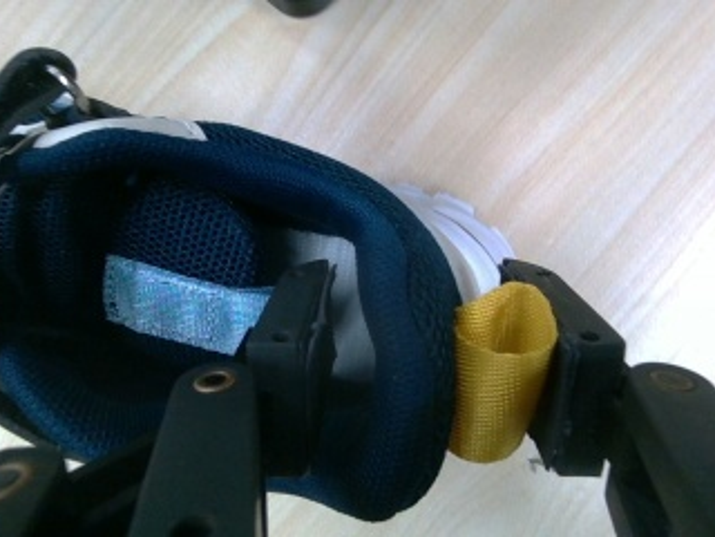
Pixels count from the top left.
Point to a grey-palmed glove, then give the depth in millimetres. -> I can't answer that: there isn't a grey-palmed glove in the photo.
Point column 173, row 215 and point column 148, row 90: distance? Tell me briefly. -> They're about 82 mm apart.
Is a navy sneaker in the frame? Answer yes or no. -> Yes.
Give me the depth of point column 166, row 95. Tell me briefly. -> 174 mm or so.
